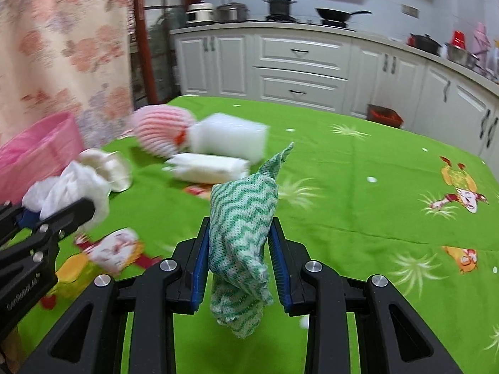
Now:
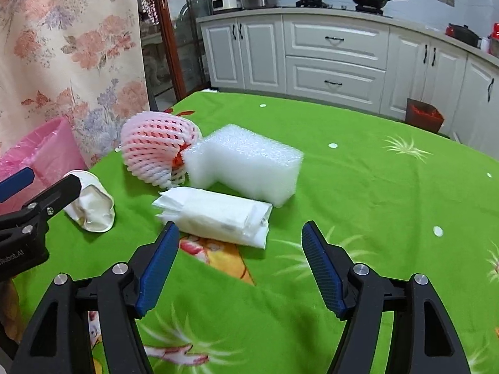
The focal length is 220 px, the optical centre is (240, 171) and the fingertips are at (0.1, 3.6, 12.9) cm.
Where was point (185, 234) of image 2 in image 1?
[189, 184]
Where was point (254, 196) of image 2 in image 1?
[236, 156]
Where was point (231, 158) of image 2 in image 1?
[221, 132]
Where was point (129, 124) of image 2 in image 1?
[139, 113]
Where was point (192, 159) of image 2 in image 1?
[192, 134]
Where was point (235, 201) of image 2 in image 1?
[224, 158]
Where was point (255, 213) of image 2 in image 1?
[238, 163]
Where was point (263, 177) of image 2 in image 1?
[243, 144]
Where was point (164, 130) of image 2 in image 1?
[169, 115]
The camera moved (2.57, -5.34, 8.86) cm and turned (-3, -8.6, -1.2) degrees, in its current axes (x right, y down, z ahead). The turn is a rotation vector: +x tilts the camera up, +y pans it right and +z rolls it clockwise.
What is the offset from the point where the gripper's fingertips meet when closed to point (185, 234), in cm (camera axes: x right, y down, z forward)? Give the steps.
Same point in image 1: (189, 184)
Lens distortion: small
Without the rotation = (189, 184) rotated by (3, 8.6, 1.2) degrees = (223, 172)
Disparity in y = 172 − 234 = -62 px
Pixels from centre = 172 − 171 = 1 px
Depth = (focal length × move down − pixels from centre × move ahead) ÷ disparity = (220 × (-5.34) − 1 × 8.86) ÷ (-62) = (-1174.8 − 8.86) ÷ (-62) = -1183.66 ÷ (-62) = 19.1 cm
Right of the camera ≈ -5.0 cm
Down from the camera ≈ 5.8 cm
Offset = (right, down, depth) − fingertips = (-5.0, 5.8, 19.1) − (0.1, 3.6, 12.9) = (-5.1, 2.2, 6.2) cm
Between the fingers? no
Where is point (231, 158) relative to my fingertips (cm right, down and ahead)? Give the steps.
Same point in image 1: (221, 132)
Lens distortion: small
Without the rotation = (221, 132) rotated by (3, 8.6, 1.2) degrees = (255, 120)
Disparity in y = 120 − 158 = -38 px
Pixels from centre = 120 − 171 = -51 px
Depth = (focal length × move down − pixels from centre × move ahead) ÷ disparity = (220 × (-5.34) − (-51) × 8.86) ÷ (-38) = (-1174.8 − (-451.86)) ÷ (-38) = -722.94 ÷ (-38) = 19.0 cm
Right of the camera = (x − centre x) × depth ÷ focal length = (231 − 240) × 19.0 ÷ 220 = -0.8 cm
Down from the camera = (y − centre y) × depth ÷ focal length = (158 − 171) × 19.0 ÷ 220 = -1.1 cm
Offset = (right, down, depth) − fingertips = (-0.8, -1.1, 19.0) − (0.1, 3.6, 12.9) = (-0.9, -4.7, 6.1) cm
Between the fingers? no
